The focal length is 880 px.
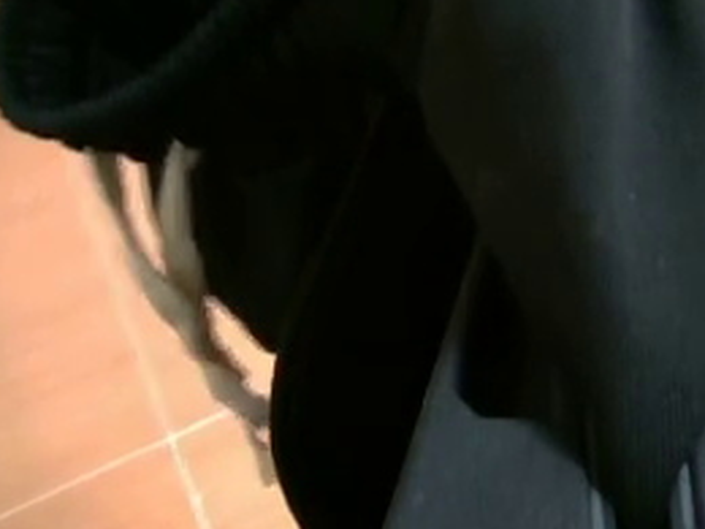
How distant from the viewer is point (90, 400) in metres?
1.341

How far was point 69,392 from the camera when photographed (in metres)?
1.349

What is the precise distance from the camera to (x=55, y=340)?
4.586 feet

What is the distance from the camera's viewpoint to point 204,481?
1263mm

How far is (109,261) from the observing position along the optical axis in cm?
146.0

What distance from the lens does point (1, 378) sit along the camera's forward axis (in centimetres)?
136.7
